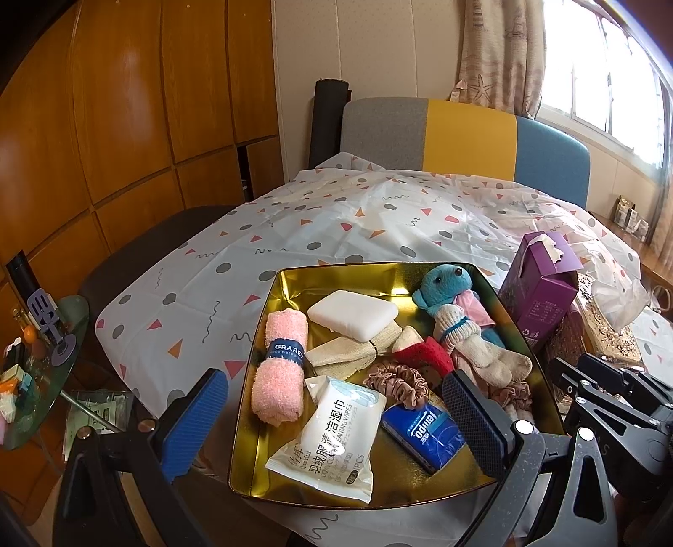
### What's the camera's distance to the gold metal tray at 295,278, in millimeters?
350

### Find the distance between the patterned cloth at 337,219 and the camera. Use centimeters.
55.8

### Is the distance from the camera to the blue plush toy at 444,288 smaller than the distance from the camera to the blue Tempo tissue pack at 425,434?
Nope

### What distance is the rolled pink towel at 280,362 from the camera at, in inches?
9.0

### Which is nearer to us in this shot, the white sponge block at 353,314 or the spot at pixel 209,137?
white sponge block at 353,314

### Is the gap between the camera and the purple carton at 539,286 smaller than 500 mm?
Yep

